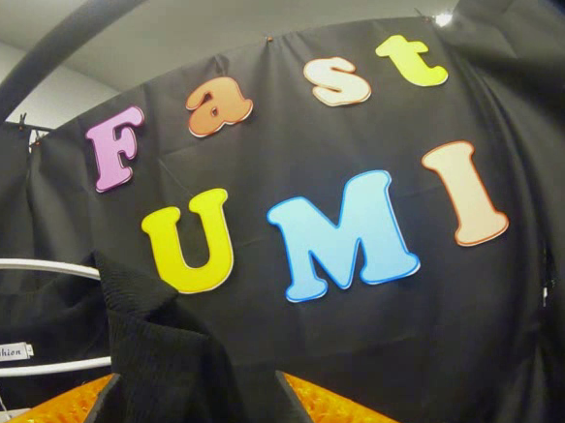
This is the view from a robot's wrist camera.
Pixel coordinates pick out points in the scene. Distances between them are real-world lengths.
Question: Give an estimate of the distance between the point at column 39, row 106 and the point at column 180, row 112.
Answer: Approximately 2232 millimetres

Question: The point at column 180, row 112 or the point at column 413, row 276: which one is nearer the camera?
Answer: The point at column 413, row 276

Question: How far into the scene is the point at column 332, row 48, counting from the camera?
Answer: Approximately 951 millimetres

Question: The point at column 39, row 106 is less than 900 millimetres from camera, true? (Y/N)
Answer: N

